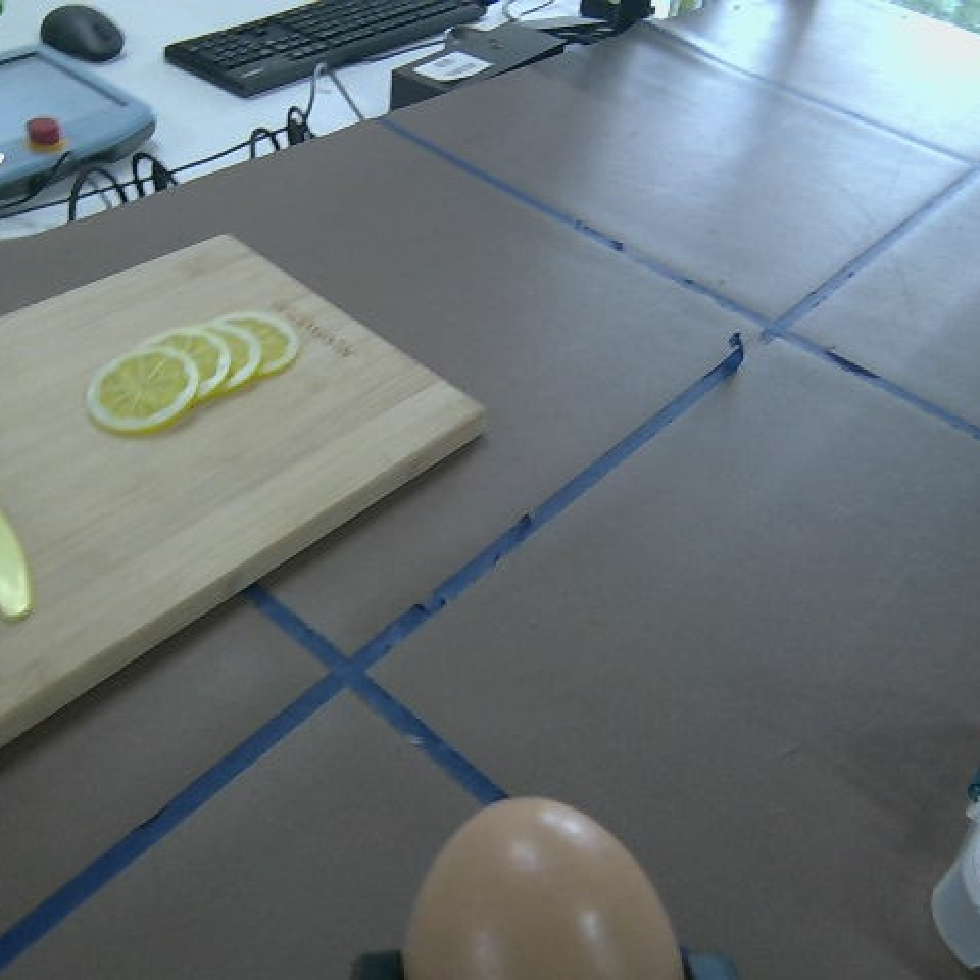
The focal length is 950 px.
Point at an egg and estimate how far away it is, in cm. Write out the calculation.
Position in the image: (531, 893)
Edge pixels: (421, 889), (654, 889)
Span in pixels = 654 - 421 = 233 px
Real span ≈ 3.9 cm
Distance = focal length * real span / span in pixels = 950 * 3.9 / 233 = 15.9 cm
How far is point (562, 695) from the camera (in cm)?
41.9
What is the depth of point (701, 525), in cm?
50.7
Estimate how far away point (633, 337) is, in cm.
62.8
